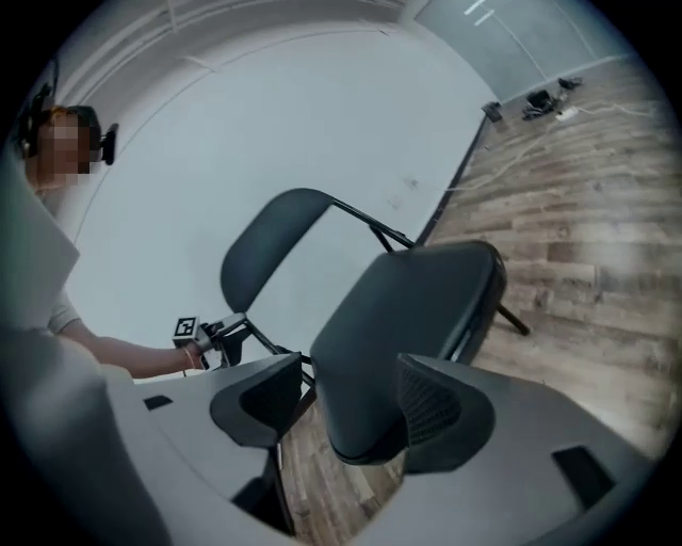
Could you tell me how far apart the spot at pixel (x=443, y=137) and the spot at pixel (x=478, y=195) really are? Measure in millimetres. Roughly is fine. Tell me briefly.
Answer: Looks like 707 mm.
Could you tell me how far apart the spot at pixel (x=330, y=148) and the spot at pixel (x=287, y=272) really are? Measure in millimetres. Roughly is fine. Tell me briefly.
Answer: Looks like 723 mm.
Could you tell me how far apart the spot at pixel (x=312, y=160) and the spot at pixel (x=262, y=261) really are? Measure in millimetres. Roughly is fine. Tell me briefly.
Answer: Looks like 649 mm.
